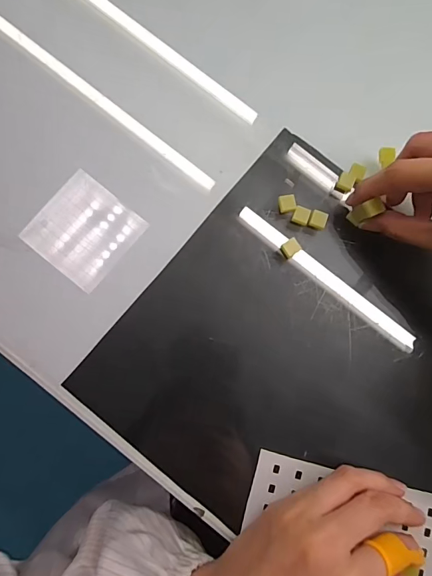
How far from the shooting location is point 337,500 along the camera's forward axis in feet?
0.71

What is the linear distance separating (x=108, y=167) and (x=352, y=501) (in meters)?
2.34

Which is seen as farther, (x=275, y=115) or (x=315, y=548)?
(x=275, y=115)

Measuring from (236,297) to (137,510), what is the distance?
325mm

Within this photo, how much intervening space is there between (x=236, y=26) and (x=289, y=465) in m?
0.99

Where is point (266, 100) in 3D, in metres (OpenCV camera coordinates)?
(0.128, -0.470, 0.984)

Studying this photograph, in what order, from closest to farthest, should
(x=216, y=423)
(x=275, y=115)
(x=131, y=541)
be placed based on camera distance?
(x=131, y=541), (x=216, y=423), (x=275, y=115)

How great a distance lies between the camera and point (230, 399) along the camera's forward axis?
0.55 meters

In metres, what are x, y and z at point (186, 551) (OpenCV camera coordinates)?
(-0.019, 0.169, 0.252)

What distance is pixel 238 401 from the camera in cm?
54.9

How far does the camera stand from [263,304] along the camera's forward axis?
558 mm

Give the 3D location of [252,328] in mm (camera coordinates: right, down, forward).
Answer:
(52, 57, 560)

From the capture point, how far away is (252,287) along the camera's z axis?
557mm

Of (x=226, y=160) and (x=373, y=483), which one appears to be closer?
(x=373, y=483)

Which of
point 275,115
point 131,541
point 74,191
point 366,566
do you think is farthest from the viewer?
point 74,191

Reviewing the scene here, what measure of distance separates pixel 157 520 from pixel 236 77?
1031 mm

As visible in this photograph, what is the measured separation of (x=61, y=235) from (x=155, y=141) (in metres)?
1.76

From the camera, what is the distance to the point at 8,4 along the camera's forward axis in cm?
83.8

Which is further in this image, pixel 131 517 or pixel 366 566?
pixel 131 517

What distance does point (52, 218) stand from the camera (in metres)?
2.34

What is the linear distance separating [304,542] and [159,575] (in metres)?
0.10

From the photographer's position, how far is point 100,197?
2488 mm

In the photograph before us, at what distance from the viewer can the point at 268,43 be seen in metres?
0.92
